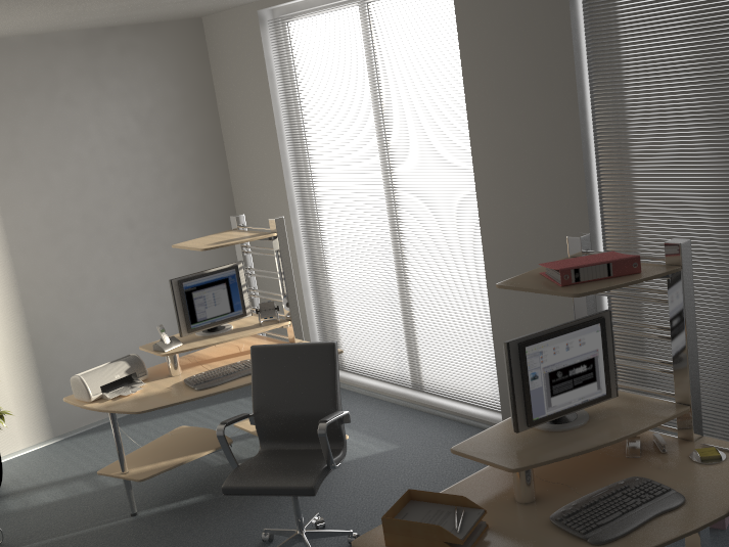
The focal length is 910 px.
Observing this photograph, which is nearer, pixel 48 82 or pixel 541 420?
pixel 541 420

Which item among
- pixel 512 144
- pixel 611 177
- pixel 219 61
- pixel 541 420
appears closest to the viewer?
pixel 541 420

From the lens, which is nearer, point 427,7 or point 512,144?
point 512,144

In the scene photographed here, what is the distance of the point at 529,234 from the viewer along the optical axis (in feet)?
17.4

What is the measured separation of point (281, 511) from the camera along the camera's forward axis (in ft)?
17.1

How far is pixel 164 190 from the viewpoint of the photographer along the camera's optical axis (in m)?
7.25

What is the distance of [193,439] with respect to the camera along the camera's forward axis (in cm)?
573

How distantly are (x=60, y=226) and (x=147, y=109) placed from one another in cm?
116

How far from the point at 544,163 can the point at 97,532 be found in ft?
11.0

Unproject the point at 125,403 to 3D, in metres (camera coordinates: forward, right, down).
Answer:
(5.21, -1.39, 0.75)

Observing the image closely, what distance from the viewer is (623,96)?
15.3ft

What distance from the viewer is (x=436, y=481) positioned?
5339 mm

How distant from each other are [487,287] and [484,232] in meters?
0.35

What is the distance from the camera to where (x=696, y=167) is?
4470mm

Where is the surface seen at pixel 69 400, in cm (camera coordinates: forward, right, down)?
(541, -179, 77)

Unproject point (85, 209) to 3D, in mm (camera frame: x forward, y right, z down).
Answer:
(6838, -2133, -492)

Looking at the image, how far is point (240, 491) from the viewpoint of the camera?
4.38 metres

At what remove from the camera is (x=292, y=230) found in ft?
23.4

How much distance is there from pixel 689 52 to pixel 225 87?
4.03 m

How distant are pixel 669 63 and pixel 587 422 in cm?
186

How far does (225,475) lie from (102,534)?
879 millimetres

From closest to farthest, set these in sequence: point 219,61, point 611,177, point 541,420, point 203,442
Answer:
point 541,420 → point 611,177 → point 203,442 → point 219,61

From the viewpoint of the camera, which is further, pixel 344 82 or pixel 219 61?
pixel 219 61
